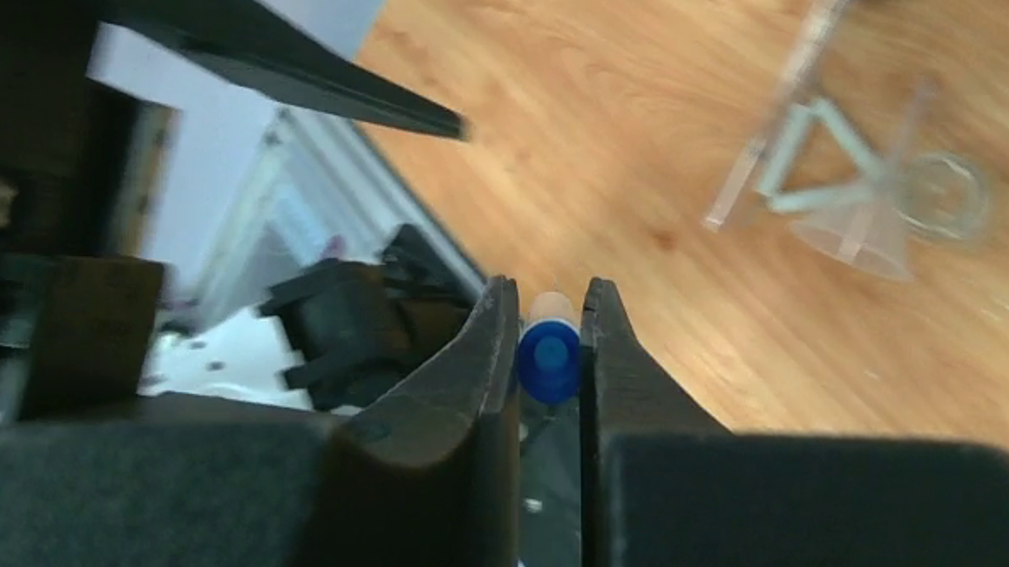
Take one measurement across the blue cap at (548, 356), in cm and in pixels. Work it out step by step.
Actual size ≈ 1.3 cm
Edges: (548, 319), (548, 403)
Size in the image = 403 − 319 = 84 px
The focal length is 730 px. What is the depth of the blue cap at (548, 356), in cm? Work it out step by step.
Distance from the camera = focal length × actual size ÷ size in the image = 730 × 1.3 ÷ 84 = 11.3 cm
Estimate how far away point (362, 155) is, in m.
0.63
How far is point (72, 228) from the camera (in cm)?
18.7
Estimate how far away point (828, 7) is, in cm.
41.1
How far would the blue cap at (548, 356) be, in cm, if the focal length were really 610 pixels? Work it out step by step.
Distance from the camera = focal length × actual size ÷ size in the image = 610 × 1.3 ÷ 84 = 9.4 cm
